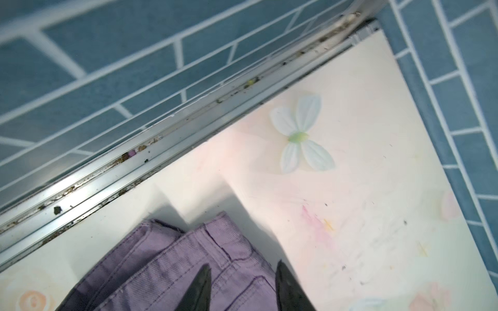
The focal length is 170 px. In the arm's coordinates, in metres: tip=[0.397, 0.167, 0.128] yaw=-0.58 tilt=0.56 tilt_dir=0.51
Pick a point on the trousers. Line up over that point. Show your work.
Trousers: at (175, 258)
Where the gripper would land: (216, 219)
Error right in the picture: about -0.041 m
Error up in the picture: about -0.035 m
Picture right, in the arm's axes = (cos(yaw), sin(yaw)) = (cos(-0.58), sin(-0.58)) = (0.836, -0.548)
Picture up, in the arm's axes = (-sin(yaw), cos(yaw)) = (0.548, 0.836)
Move = error right * picture right + error up * picture up = -0.041 * (0.836, -0.548) + (-0.035) * (0.548, 0.836) = (-0.053, -0.007) m
Goal = tip + move = (0.397, 0.167) + (-0.053, -0.007) = (0.344, 0.160) m
Length of the move = sqrt((-0.053)^2 + (-0.007)^2) = 0.053 m
Lined up before the move (within 0.02 m)? 0.053 >= 0.02, so no
